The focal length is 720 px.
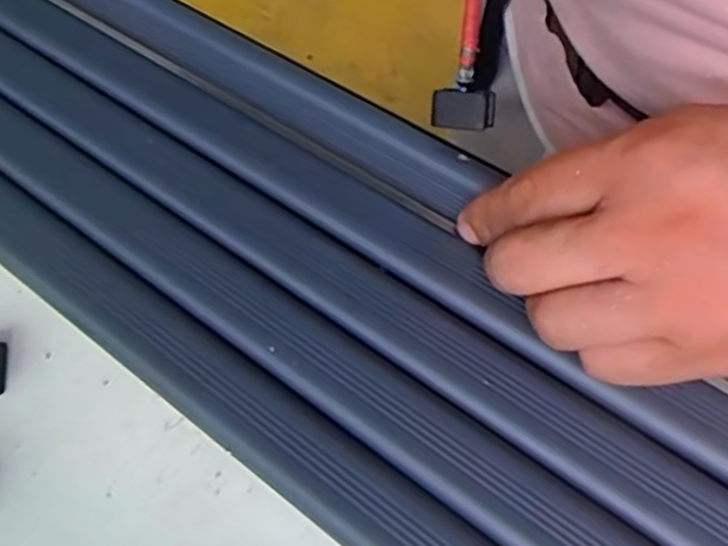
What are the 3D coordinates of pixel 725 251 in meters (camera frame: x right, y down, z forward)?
(0.100, -0.006, 0.201)

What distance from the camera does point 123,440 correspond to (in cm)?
25.4

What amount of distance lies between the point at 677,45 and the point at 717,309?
97 millimetres

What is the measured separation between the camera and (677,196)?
0.204 meters

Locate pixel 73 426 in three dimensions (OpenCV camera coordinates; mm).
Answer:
(-103, 55, 257)

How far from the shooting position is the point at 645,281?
0.209 metres

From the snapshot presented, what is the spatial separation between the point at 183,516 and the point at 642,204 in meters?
0.175

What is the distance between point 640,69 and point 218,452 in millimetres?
205

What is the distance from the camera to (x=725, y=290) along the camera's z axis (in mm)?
203

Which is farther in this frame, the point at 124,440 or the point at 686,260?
the point at 124,440

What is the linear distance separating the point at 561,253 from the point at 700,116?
5.6 centimetres

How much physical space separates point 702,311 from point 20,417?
229 mm

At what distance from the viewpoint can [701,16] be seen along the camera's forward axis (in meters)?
0.234

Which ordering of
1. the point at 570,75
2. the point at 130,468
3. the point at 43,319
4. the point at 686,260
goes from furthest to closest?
1. the point at 570,75
2. the point at 43,319
3. the point at 130,468
4. the point at 686,260

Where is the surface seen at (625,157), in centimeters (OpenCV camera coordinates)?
(7.8, -3.4, 21.6)

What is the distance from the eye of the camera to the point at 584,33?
0.936 ft

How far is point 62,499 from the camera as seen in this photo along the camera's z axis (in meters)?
0.244

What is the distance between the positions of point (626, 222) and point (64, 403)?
0.662 ft

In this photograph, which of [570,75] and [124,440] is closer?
[124,440]

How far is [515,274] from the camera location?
224 mm

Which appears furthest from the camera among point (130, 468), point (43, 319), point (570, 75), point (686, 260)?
point (570, 75)

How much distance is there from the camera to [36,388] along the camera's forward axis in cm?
26.5

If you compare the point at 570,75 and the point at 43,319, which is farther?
the point at 570,75
